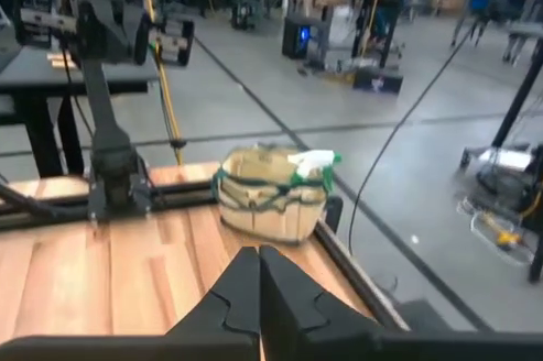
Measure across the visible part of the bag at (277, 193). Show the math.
True size ≈ 19.8 cm
Edge pixels: (216, 189), (327, 197)
Size in pixels = √((327 − 216)² + (197 − 189)²) = 111 px
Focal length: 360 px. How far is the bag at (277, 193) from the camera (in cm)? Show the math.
Depth = focal length × true size / size in pixels = 360 × 19.8 / 111 = 64.2 cm
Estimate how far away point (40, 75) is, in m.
1.03
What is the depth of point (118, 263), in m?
0.63
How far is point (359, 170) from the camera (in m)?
2.68
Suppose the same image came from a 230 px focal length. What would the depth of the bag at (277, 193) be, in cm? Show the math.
Depth = focal length × true size / size in pixels = 230 × 19.8 / 111 = 41.0 cm
